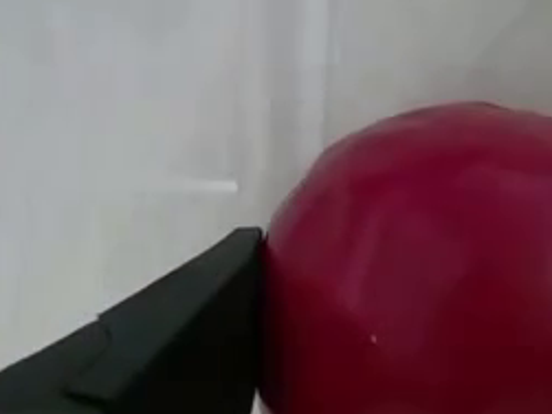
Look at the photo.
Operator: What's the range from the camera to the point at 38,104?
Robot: 7 inches.
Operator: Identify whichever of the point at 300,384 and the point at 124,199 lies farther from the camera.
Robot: The point at 124,199.
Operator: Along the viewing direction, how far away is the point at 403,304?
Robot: 3 inches.
